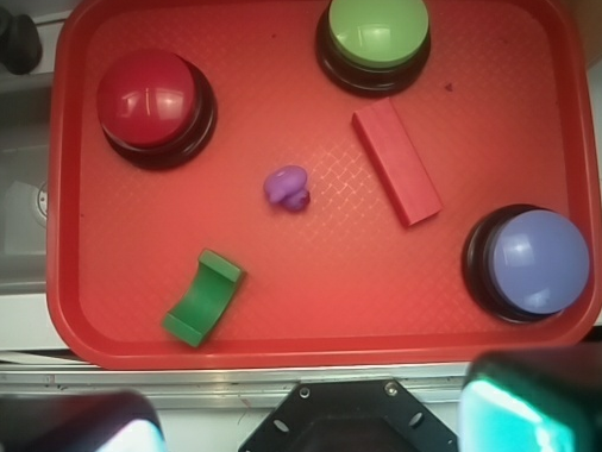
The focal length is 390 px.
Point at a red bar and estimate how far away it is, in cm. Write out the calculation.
Location: (394, 162)
Edges: (369, 106), (425, 219)
Size in the image = sqrt((425 - 369)^2 + (219 - 106)^2) = 126 px
True size: about 9.1 cm
Depth = focal length * true size / size in the image = 390 * 9.1 / 126 = 28.2 cm
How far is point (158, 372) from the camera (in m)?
0.286
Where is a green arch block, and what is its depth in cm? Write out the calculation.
Location: (204, 296)
Edges: (181, 339), (226, 259)
Size in the image = sqrt((226 - 181)^2 + (339 - 259)^2) = 92 px
True size: about 6.3 cm
Depth = focal length * true size / size in the image = 390 * 6.3 / 92 = 26.7 cm
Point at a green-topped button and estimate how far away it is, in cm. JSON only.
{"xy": [376, 33], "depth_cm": 26.4}
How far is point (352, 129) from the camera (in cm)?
29.6
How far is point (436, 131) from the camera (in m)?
0.297
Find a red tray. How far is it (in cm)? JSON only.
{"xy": [309, 330], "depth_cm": 29.0}
